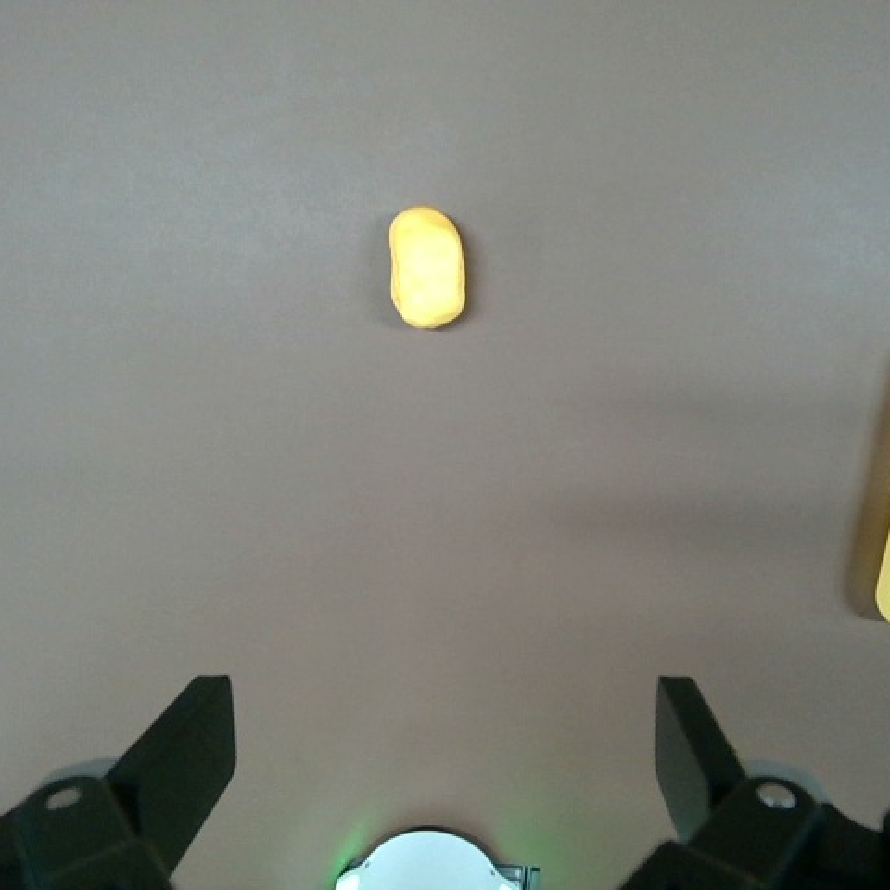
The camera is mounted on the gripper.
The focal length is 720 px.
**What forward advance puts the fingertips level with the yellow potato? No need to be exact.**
39 cm

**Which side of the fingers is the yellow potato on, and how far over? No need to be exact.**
left: 4 cm

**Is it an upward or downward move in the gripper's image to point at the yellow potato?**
up

